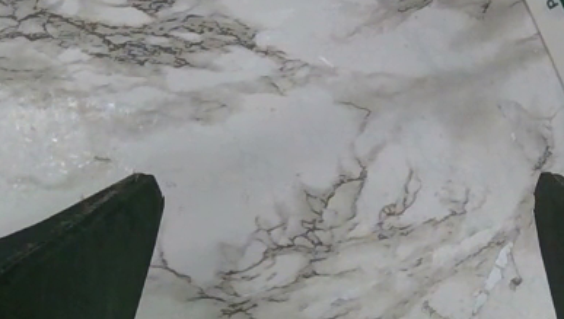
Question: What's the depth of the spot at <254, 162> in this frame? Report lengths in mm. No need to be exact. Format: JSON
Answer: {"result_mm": 282}

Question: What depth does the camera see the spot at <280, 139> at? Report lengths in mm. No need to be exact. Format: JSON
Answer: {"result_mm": 284}

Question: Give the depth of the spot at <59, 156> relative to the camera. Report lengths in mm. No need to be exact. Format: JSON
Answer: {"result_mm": 265}

